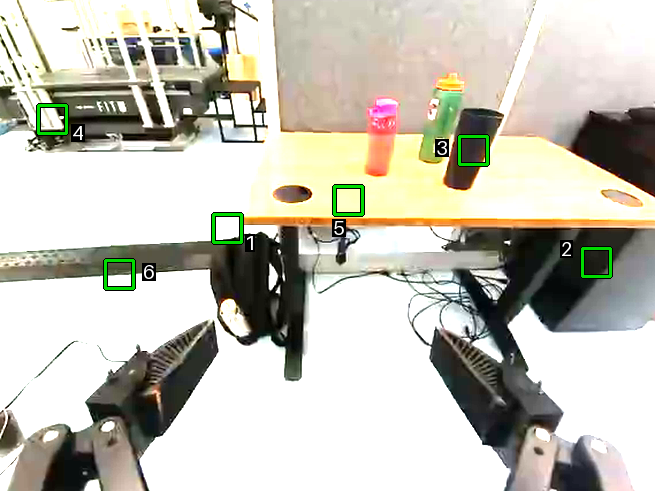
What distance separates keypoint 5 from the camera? approximately 63.6 cm
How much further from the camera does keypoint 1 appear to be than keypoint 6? approximately 38.7 cm
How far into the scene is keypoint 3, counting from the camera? approximately 63.7 cm
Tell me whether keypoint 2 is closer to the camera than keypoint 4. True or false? true
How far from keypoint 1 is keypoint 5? approximately 134.7 cm
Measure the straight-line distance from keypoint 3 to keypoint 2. approximately 78.7 cm
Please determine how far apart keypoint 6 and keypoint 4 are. approximately 234.4 cm
